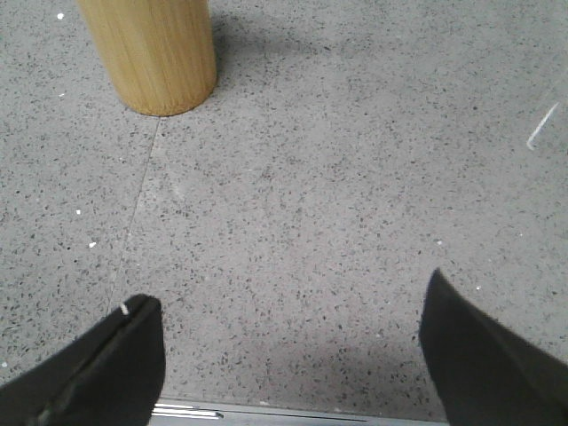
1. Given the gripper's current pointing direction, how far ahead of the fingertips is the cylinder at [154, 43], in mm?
Approximately 192 mm.
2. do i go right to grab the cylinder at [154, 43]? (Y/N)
N.
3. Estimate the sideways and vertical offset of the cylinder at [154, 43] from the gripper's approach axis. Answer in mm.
Left by 83 mm, up by 67 mm.
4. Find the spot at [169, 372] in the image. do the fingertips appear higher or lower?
Higher.
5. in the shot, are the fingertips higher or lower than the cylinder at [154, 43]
Lower.
